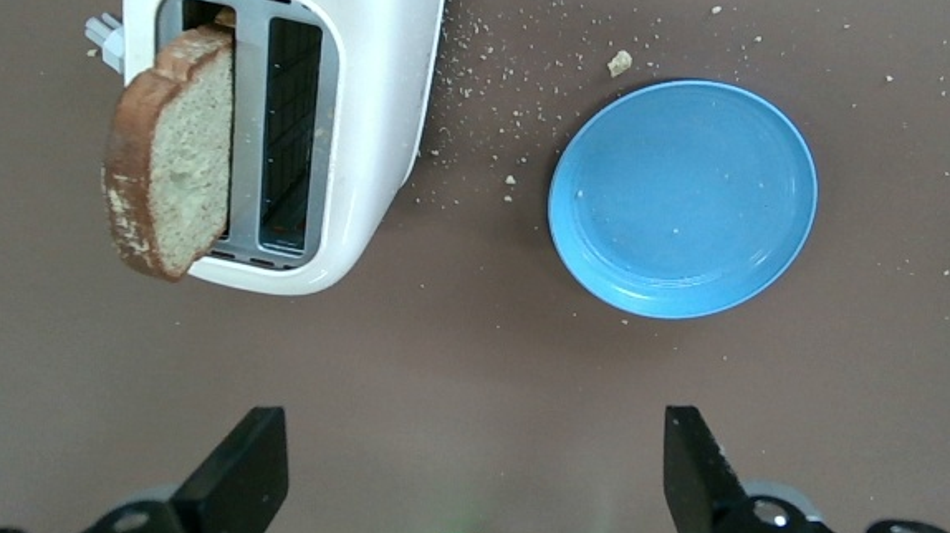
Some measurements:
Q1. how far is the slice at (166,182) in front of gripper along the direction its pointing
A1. Roughly 115 mm ahead of the tips.

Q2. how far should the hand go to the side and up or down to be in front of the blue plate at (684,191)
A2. Just 137 mm to the right and 23 mm up.

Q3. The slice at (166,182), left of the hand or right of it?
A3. From what I can see, left.

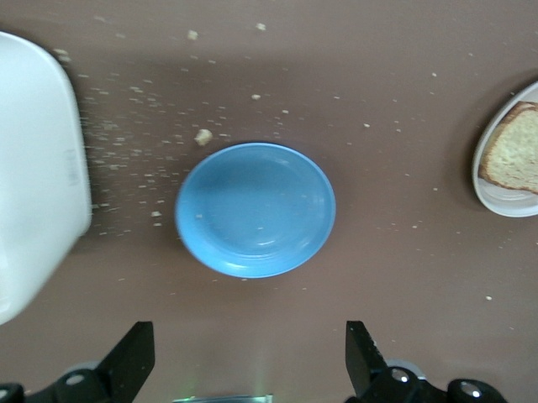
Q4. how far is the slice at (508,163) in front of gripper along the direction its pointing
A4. Roughly 276 mm ahead of the tips.

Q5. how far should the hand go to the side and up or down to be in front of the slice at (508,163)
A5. Just 326 mm to the right and 95 mm up.

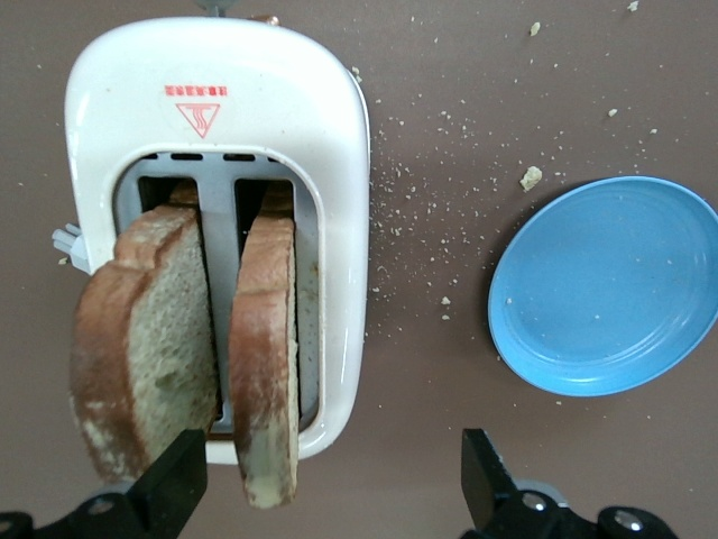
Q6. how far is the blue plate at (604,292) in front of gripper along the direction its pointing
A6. Roughly 213 mm ahead of the tips.

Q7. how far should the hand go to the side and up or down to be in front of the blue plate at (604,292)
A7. Just 219 mm to the right and 28 mm up.

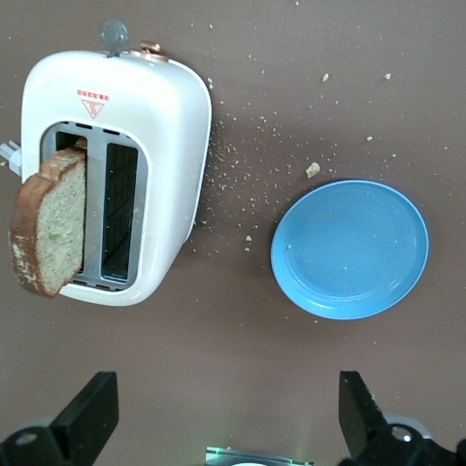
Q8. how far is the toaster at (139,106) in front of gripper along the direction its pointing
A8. Roughly 132 mm ahead of the tips.

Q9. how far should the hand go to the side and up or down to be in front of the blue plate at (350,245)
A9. Just 137 mm to the right and 23 mm up.

